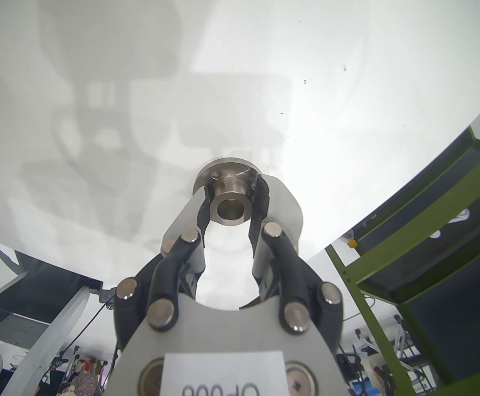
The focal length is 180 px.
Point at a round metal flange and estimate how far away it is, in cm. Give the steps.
Location: (229, 179)
Endpoints: (217, 222), (232, 157)
Size in pixels = sqrt((232 - 217)^2 + (222 - 157)^2) = 67 px
Actual size: about 4.5 cm
Depth = focal length * actual size / size in pixels = 180 * 4.5 / 67 = 12.1 cm
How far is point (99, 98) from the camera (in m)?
0.099
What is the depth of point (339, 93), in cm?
10.1
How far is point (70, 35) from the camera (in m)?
0.081
